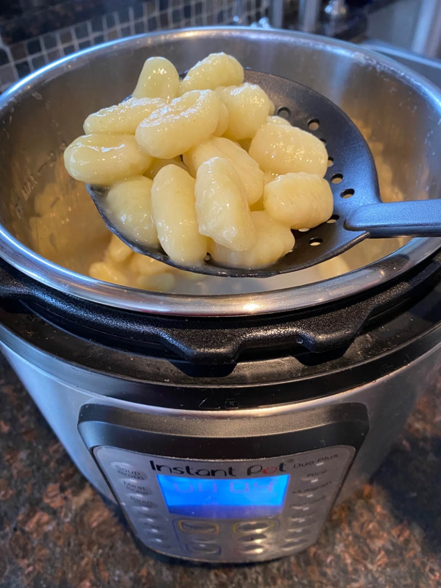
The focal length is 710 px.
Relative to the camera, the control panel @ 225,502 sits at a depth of 0.353 m.
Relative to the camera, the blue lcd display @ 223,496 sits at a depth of 0.347 m.
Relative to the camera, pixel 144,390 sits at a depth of 0.305 m.
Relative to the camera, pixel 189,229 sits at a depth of 0.332 m.
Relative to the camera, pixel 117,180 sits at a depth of 0.359 m.
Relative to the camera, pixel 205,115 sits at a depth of 0.341 m.
